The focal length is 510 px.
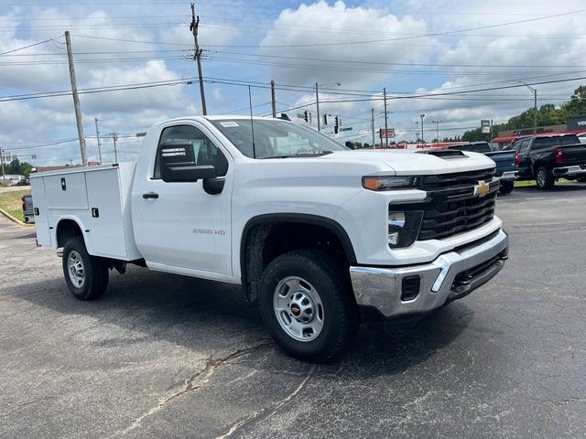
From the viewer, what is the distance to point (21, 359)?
4566 millimetres

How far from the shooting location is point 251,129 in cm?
488

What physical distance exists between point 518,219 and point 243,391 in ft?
30.7

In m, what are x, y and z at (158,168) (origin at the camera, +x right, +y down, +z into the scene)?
(-1.37, -0.52, 5.20)

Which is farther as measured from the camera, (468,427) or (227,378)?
(227,378)

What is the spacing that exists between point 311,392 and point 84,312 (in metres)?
3.56

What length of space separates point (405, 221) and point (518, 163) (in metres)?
16.6

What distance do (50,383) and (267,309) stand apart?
1.80 m

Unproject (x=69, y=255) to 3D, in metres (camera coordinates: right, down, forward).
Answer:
(-2.88, 0.46, 6.52)

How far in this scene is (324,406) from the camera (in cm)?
336

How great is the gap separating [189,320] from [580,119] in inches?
3168

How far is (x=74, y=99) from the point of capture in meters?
26.3

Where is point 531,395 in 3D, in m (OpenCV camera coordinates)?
(1.56, 1.15, 3.31)

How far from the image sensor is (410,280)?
340 centimetres

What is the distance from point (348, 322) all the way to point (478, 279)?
1062mm

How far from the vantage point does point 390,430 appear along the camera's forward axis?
302 cm

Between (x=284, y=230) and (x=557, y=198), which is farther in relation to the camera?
(x=557, y=198)

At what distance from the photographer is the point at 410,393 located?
3.46 m

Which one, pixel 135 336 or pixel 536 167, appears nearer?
pixel 135 336

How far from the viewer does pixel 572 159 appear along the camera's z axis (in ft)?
53.7

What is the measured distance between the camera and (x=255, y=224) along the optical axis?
4.14 m

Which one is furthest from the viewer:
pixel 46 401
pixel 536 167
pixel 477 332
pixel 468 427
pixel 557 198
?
pixel 536 167

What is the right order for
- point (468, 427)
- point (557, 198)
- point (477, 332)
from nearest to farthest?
point (468, 427) → point (477, 332) → point (557, 198)
